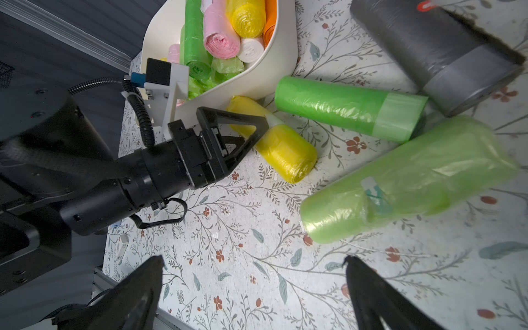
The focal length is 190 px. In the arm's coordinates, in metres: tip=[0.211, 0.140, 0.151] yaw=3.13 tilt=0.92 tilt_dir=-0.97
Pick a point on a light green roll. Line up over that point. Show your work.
Light green roll: at (197, 57)
Where the gripper would land: (321, 242)
Gap right in the image ~ -0.154 m
Gap up in the image ~ 0.237 m
Image right, in the arm's axes = (cos(yaw), sin(yaw)) = (cos(3.13), sin(3.13)) = (-1.000, 0.012)
Image up, in the arm's axes = (-sin(yaw), cos(yaw)) = (-0.012, -1.000)
Move = gap right * image right + gap up * image up = -0.154 * (-1.000, 0.012) + 0.237 * (-0.012, -1.000) = (0.151, -0.239) m
Goal = tip + move = (0.211, 0.140) + (0.151, -0.239) = (0.362, -0.099) m
Length of the move = sqrt(0.151**2 + (-0.239)**2) = 0.283 m
Lined up before the move (within 0.02 m)? 0.283 >= 0.02, so no
